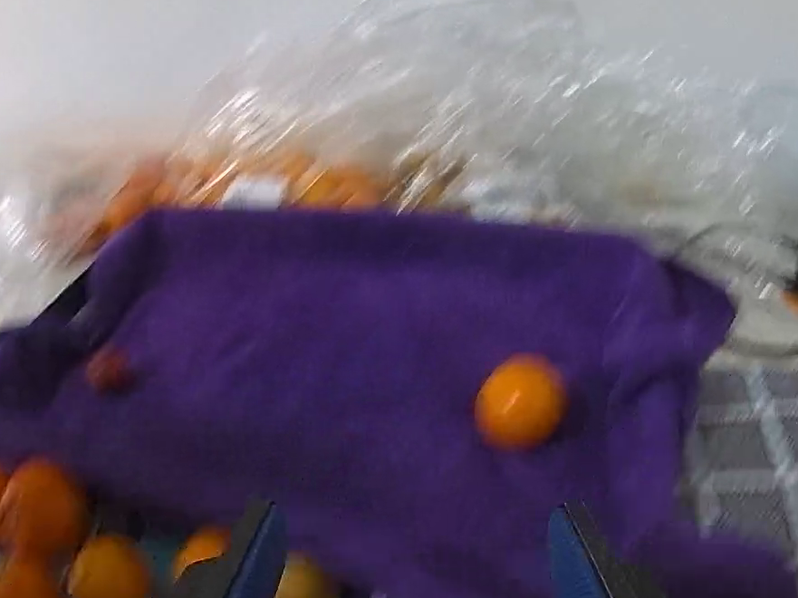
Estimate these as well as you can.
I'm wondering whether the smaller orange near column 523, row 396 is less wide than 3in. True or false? true
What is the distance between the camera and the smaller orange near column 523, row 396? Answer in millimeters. 218mm
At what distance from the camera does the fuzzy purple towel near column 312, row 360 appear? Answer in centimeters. 27.7cm
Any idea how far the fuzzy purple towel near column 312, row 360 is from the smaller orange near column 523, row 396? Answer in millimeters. 112mm
